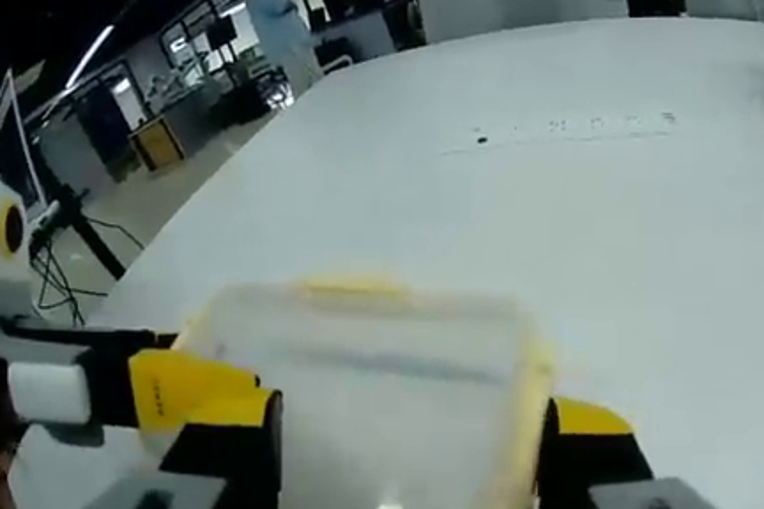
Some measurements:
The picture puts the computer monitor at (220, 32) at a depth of 144.8 inches.
